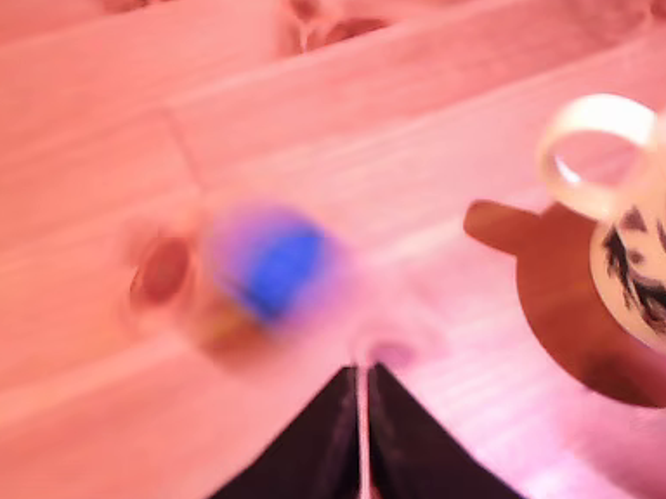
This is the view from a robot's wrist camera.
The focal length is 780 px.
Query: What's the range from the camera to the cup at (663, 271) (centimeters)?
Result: ~24.0 cm.
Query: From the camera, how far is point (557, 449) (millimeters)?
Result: ~263 mm.
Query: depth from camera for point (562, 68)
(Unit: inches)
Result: ~13.1 in.
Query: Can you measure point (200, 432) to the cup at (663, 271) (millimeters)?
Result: ~154 mm.
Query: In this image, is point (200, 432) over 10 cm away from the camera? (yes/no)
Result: Yes.
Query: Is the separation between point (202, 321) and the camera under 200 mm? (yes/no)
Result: No.
